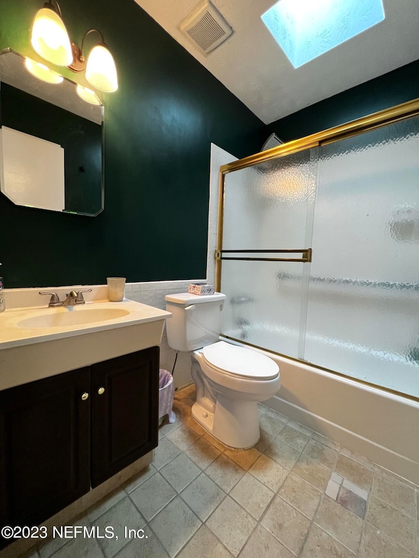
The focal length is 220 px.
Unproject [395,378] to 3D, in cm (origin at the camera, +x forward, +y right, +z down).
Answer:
(125, 107, 57)

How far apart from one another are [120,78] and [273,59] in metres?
1.07

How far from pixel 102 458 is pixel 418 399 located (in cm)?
149

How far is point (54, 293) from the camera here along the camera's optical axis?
1008mm

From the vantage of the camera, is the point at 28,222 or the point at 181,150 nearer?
the point at 28,222

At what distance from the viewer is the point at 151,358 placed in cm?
93

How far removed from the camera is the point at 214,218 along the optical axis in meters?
1.83

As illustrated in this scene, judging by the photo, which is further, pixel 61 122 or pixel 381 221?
pixel 381 221

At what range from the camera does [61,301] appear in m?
1.04

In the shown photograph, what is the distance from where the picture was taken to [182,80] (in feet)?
4.88

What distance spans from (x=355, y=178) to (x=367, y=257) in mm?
546

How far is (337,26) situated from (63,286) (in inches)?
87.6

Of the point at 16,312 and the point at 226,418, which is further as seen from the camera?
the point at 226,418

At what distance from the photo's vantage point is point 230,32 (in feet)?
4.34

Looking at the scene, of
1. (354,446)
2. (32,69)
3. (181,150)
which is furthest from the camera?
(181,150)

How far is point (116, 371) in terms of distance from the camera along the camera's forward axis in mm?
825

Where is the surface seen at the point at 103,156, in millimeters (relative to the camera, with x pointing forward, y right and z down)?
(1155, -563, -652)

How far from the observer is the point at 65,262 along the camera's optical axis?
3.51 feet

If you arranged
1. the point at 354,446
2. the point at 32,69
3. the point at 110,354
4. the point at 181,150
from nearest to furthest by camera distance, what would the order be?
the point at 110,354 < the point at 32,69 < the point at 354,446 < the point at 181,150

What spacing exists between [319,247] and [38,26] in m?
1.85

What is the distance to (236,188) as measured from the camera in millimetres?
1900

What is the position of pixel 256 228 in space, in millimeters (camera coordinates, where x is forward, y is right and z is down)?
(1886, 413, -438)

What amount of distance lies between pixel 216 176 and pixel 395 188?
1.22 metres
